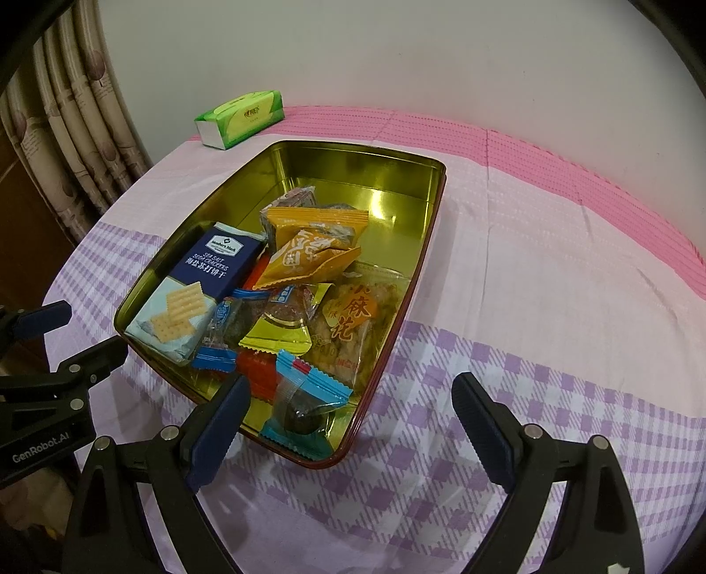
which one is more distant pixel (396, 380) or pixel (287, 484)
Reply in plain English. -> Pixel (396, 380).
What depth does the camera see pixel (373, 320) at (cm)? Reply in plain English. -> Estimated at 17.0 cm.
Can you tell how far pixel (435, 376) is from the camera (cm)? Reply in plain English. -> Around 18.8 cm.
Work out whether pixel (304, 360) or pixel (348, 288) is the more distant one. Reply in plain English. -> Pixel (348, 288) lies farther out.
what's the real distance pixel (348, 288) to pixel (373, 320)
Give it in cm. Reply in plain English. -> approx 2.8 cm
